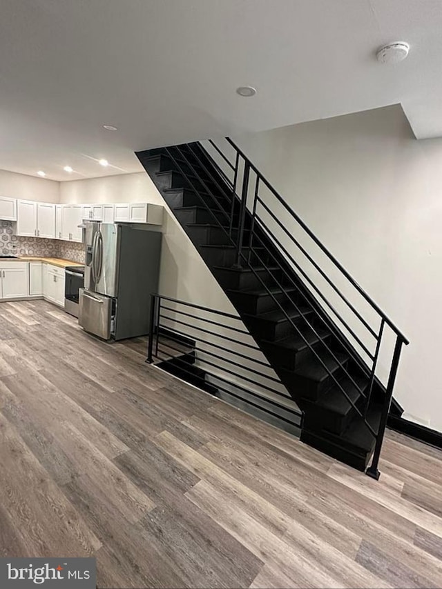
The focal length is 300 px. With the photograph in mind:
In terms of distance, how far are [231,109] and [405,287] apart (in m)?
2.33

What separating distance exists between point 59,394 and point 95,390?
337mm

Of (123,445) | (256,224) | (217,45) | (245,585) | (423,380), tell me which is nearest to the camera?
(245,585)

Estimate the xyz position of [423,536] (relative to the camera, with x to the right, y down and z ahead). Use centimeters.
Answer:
(124, 149, 184)

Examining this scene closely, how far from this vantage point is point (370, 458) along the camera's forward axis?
2520 mm

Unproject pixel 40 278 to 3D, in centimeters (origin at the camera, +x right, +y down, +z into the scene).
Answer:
(-405, -35, 674)

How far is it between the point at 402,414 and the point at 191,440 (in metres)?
2.15

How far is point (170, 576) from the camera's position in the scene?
1.49 meters

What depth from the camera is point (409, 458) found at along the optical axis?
8.57 ft

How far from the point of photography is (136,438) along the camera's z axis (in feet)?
8.20

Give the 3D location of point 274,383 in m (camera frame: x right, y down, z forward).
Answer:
(0.70, 1.16, 3.91)

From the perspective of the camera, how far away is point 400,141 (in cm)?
288

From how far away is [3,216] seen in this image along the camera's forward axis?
248 inches

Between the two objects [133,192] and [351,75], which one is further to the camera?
[133,192]

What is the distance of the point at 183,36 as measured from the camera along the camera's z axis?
1705 mm

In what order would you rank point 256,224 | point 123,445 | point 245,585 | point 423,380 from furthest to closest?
point 256,224 > point 423,380 > point 123,445 > point 245,585

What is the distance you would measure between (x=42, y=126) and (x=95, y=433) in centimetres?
334

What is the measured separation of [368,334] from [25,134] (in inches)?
185

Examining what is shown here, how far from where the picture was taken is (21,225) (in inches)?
258

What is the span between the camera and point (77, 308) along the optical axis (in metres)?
5.65

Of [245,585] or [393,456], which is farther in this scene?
[393,456]

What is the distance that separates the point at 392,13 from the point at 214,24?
0.86 metres

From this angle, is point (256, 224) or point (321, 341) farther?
point (256, 224)
